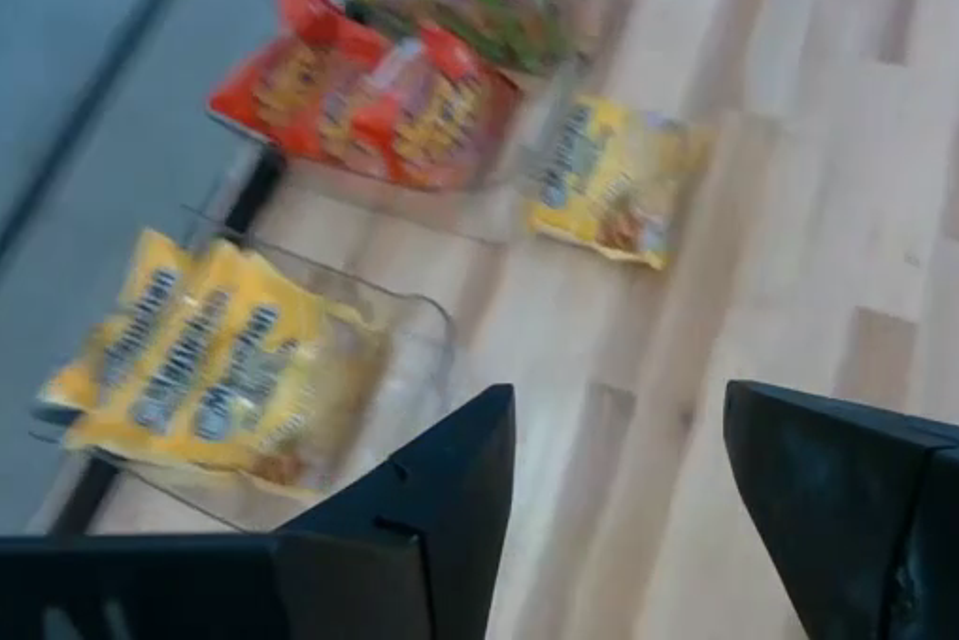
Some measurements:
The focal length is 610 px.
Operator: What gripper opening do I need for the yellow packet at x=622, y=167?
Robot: About 10.7 centimetres.
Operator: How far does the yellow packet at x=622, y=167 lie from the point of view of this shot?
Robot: About 46.7 centimetres.
